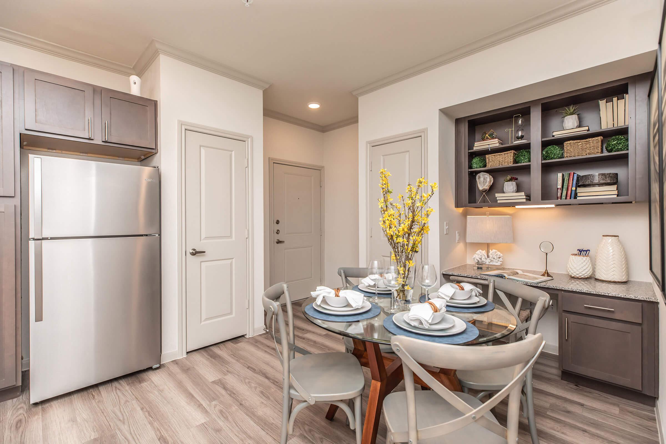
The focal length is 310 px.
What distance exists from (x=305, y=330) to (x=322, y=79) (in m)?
2.81

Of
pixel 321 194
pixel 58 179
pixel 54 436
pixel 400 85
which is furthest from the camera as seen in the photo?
pixel 321 194

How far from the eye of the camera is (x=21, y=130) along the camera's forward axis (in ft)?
7.30

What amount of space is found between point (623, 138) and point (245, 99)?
3407mm

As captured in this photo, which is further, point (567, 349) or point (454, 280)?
point (454, 280)

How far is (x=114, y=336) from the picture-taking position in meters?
2.43

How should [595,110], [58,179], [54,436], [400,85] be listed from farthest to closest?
[400,85] > [595,110] > [58,179] > [54,436]

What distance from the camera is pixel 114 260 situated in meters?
2.44

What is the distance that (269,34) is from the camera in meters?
2.66

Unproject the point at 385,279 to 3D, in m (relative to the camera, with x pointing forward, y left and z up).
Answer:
(1.69, -0.29, -0.31)

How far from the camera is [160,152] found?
2807mm

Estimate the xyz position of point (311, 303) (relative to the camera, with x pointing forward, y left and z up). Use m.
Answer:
(1.83, 0.13, -0.48)

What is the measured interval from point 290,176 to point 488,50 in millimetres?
2912

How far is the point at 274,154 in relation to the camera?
4461 millimetres

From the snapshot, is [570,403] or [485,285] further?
[485,285]

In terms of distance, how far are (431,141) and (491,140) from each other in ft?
1.88

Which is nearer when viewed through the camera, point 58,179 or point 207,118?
point 58,179

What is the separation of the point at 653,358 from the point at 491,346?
2.01 m

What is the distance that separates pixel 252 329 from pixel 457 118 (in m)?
3.16

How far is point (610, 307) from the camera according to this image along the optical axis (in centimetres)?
219

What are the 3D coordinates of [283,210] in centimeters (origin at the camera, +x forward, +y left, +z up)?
(462, 73, 17)

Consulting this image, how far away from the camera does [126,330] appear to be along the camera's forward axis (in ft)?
8.16

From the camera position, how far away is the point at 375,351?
1.56m
